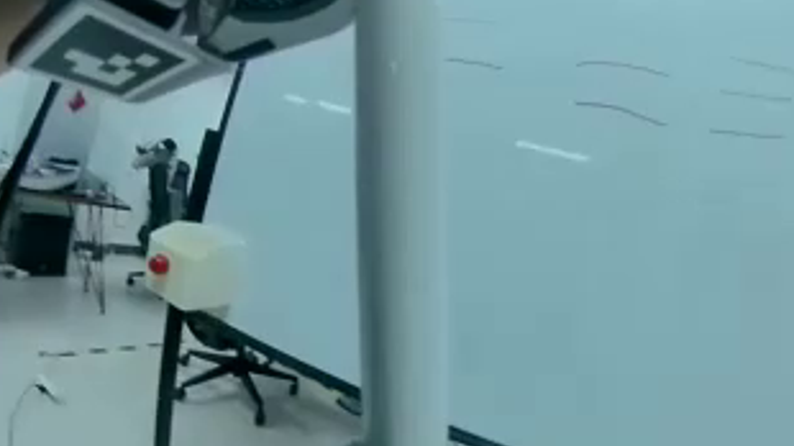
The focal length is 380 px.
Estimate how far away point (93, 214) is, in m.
2.778
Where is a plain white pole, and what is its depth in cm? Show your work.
Location: (398, 239)
Edge pixels: (358, 269), (443, 267)
Span in pixels = √((443 - 358)² + (269 - 267)²) = 85 px
Actual span ≈ 1.9 cm
Depth = focal length · actual span / span in pixels = 380 · 1.9 / 85 = 8.5 cm
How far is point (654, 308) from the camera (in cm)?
41.9
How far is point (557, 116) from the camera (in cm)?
46.9
